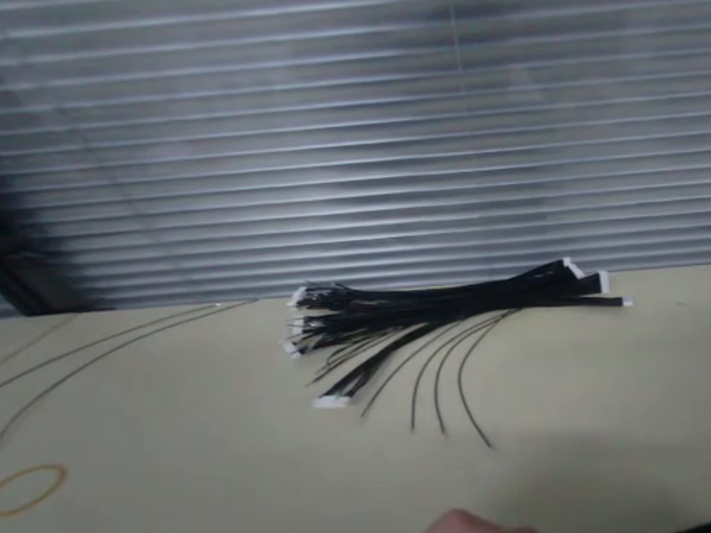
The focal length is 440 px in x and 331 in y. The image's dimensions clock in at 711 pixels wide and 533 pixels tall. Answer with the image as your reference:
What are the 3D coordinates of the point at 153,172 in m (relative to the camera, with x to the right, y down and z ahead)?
(-0.202, -0.130, 0.565)

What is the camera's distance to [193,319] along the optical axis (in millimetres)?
539

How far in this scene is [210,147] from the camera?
1.736 ft

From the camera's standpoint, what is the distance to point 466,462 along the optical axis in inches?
10.14

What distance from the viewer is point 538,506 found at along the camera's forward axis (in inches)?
8.46

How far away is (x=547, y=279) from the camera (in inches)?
17.29

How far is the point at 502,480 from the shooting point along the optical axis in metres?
0.24

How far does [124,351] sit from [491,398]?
358 mm

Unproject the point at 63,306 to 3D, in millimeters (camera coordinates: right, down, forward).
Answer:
(-353, 73, 682)

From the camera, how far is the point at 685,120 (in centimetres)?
39.3

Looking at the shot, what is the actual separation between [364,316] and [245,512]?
0.23 meters

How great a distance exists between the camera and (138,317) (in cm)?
56.7

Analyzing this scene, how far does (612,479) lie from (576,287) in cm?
25.7

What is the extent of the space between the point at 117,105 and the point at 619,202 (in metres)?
0.52

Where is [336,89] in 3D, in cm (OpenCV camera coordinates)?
(-1.1, -22.1, 46.4)

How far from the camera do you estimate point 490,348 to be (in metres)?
0.36
